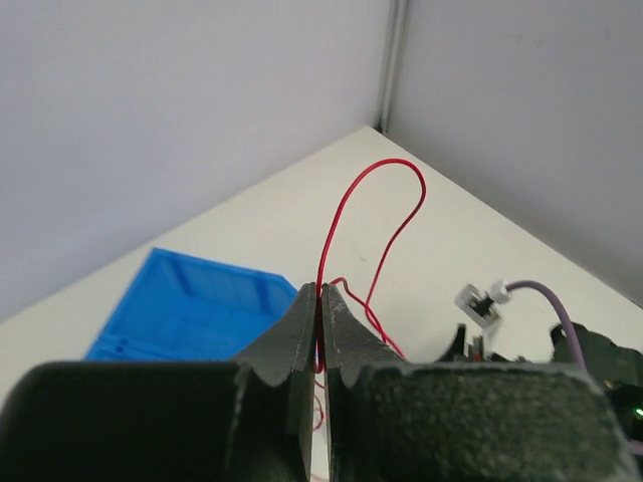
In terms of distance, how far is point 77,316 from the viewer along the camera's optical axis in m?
0.64

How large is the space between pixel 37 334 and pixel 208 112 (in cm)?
44.6

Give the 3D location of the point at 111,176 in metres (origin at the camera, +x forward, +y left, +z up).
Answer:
(0.600, 0.327, 0.109)

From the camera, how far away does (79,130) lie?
0.53 meters

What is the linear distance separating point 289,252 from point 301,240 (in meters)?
0.04

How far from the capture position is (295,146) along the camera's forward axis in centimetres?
83.8

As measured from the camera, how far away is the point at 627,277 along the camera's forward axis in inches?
27.81

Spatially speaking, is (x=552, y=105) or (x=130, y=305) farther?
(x=552, y=105)

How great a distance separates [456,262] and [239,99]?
47.7 centimetres

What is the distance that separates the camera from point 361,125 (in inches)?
37.24

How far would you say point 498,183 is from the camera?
0.82 m

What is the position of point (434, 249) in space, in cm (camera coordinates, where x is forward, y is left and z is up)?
(73.0, -20.5, -0.4)

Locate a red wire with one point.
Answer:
[343, 201]

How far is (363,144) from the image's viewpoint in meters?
0.92

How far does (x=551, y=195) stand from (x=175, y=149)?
68.6 cm

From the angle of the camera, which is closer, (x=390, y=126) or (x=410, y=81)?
(x=410, y=81)

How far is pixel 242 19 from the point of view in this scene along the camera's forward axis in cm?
58.2

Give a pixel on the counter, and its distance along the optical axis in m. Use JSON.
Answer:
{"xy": [301, 200], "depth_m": 0.801}
